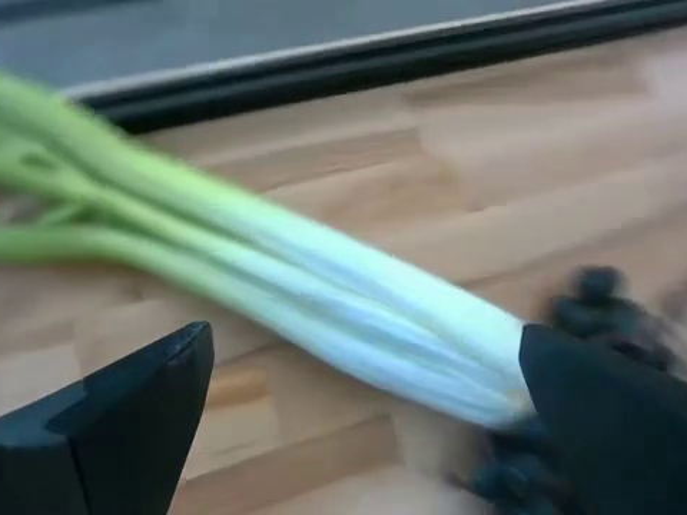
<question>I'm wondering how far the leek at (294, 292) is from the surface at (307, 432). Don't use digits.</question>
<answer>Seven centimetres</answer>
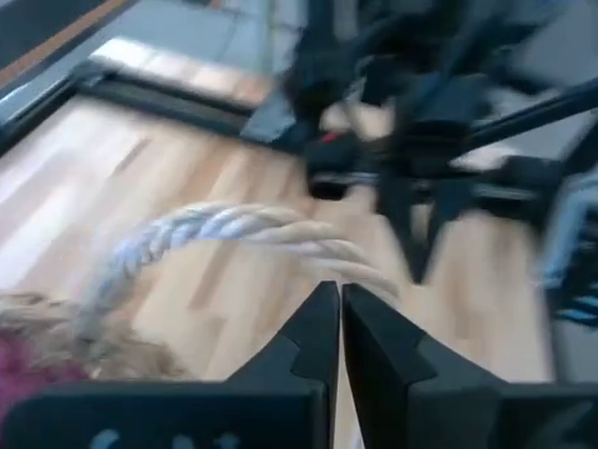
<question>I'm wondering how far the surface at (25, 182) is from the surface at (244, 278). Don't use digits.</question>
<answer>Thirty-two centimetres</answer>
